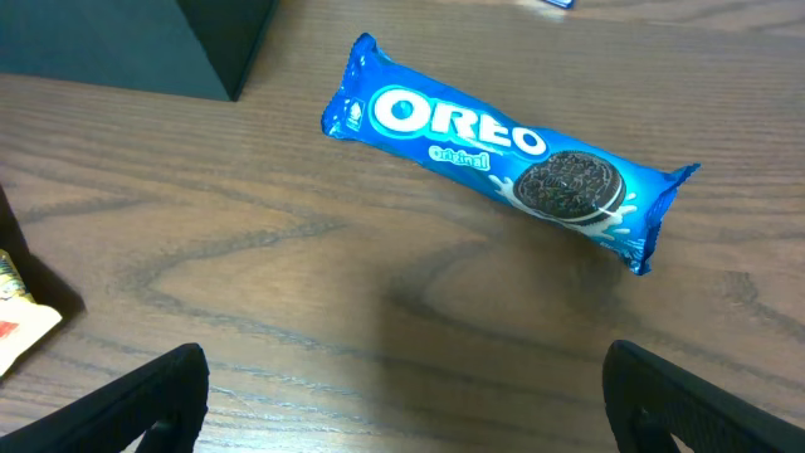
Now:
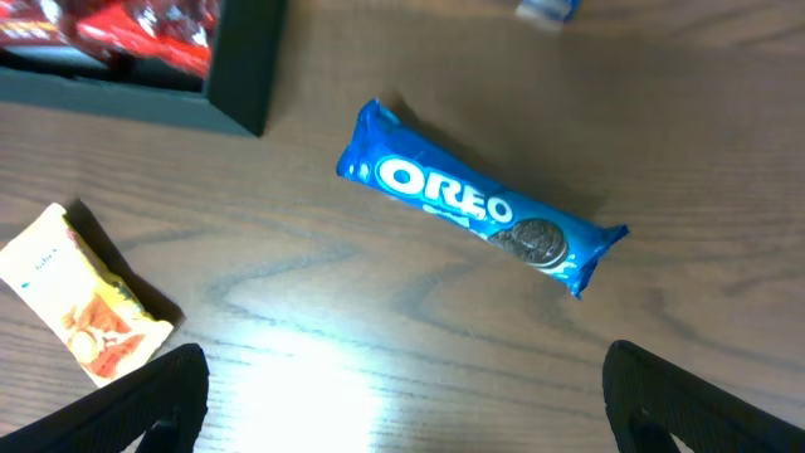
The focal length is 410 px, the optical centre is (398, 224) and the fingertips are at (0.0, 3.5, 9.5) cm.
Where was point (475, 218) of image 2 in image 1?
[498, 153]
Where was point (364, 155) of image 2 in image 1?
[356, 94]
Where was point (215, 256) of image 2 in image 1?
[150, 230]
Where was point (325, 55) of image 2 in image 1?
[317, 33]
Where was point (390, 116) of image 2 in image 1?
[387, 58]
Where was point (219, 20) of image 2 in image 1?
out of view
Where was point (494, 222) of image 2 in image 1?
[523, 155]
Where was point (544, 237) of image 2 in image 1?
[590, 171]
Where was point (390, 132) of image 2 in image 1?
[388, 67]
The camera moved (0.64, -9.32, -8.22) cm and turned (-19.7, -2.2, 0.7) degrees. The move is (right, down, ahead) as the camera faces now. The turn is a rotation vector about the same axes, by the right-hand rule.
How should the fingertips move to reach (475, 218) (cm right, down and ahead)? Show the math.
Match in image 1: (498, 153)
Lens distortion: small
Without the rotation = (498, 153) rotated by (19.7, 2.2, -0.7) degrees = (528, -12)
Shift in y = -12 - 218 = -230 px
Pixels from centre = -12 - 224 = -236 px
Depth = (focal length · move down - pixels from centre · move ahead) / shift = (410 · (-9.32) - (-236) · (-8.22)) / (-230) = (-3821.2 - 1939.92) / (-230) = -5761.12 / (-230) = 25.0 cm
Right of the camera = (x - centre x) · depth / focal length = (475 - 398) · 25.0 / 410 = 4.7 cm
Down from the camera = (y - centre y) · depth / focal length = (218 - 224) · 25.0 / 410 = -0.4 cm
Offset = (right, down, depth) - fingertips = (4.7, -0.4, 25.0) - (0.0, 3.5, 9.5) = (4.7, -3.9, 15.5) cm
Between the fingers? no
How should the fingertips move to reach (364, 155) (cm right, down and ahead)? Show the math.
Match in image 1: (356, 94)
Lens distortion: small
Without the rotation = (356, 94) rotated by (19.7, 2.2, -0.7) degrees = (362, -87)
Shift in y = -87 - 155 = -242 px
Pixels from centre = -87 - 224 = -311 px
Depth = (focal length · move down - pixels from centre · move ahead) / shift = (410 · (-9.32) - (-311) · (-8.22)) / (-242) = (-3821.2 - 2556.42) / (-242) = -6377.62 / (-242) = 26.4 cm
Right of the camera = (x - centre x) · depth / focal length = (364 - 398) · 26.4 / 410 = -2.2 cm
Down from the camera = (y - centre y) · depth / focal length = (155 - 224) · 26.4 / 410 = -4.4 cm
Offset = (right, down, depth) - fingertips = (-2.2, -4.4, 26.4) - (0.0, 3.5, 9.5) = (-2.2, -7.9, 16.9) cm
Between the fingers? no
